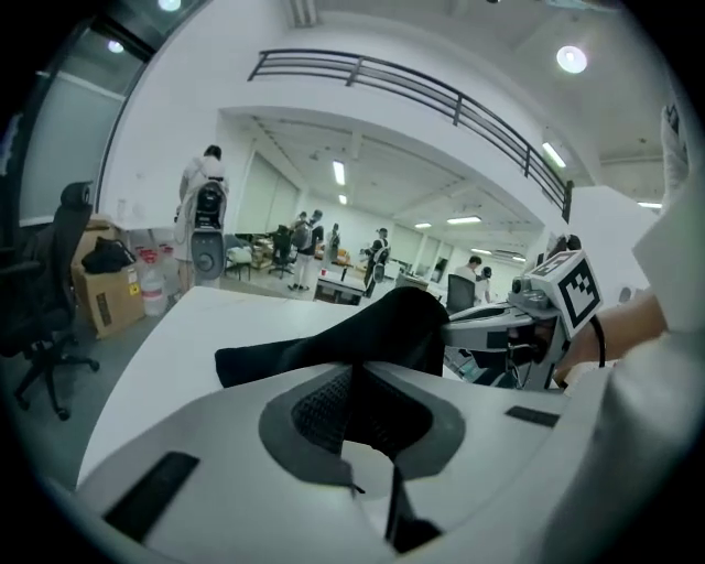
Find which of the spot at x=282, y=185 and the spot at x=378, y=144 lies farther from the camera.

The spot at x=282, y=185

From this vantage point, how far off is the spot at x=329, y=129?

Approximately 2.10 m

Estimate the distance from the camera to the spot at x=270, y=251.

Approximately 4.10 m

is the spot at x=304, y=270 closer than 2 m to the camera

No

